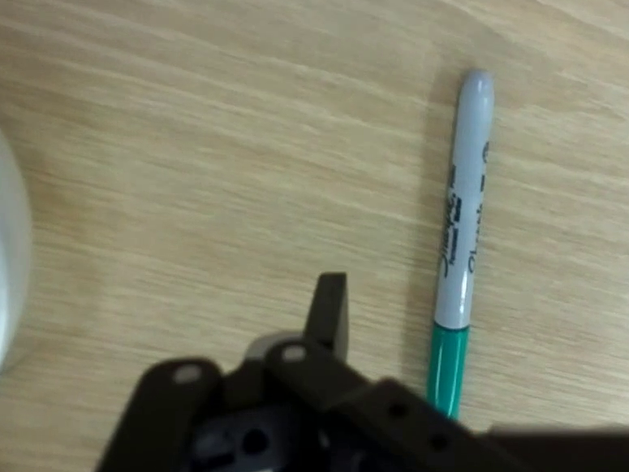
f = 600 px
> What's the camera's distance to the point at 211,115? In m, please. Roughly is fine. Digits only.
0.18
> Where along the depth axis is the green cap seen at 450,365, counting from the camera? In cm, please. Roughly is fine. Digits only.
20
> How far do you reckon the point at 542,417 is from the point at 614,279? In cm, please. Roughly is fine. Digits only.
6
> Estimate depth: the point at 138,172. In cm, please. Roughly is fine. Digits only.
19
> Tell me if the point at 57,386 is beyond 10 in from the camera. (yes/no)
No
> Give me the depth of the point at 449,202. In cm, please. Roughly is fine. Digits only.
19
